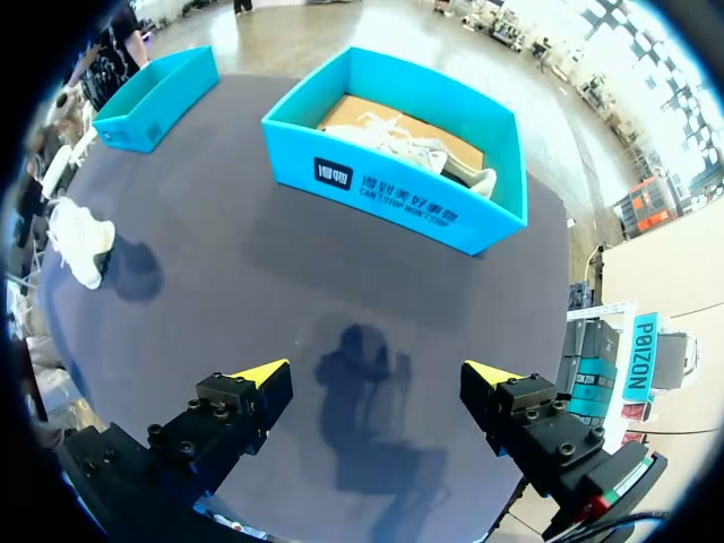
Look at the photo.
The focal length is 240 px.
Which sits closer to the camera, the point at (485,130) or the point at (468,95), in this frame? The point at (468,95)
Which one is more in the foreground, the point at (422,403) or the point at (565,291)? The point at (422,403)
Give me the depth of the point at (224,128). ~361 millimeters
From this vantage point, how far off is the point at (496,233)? ~313 millimeters
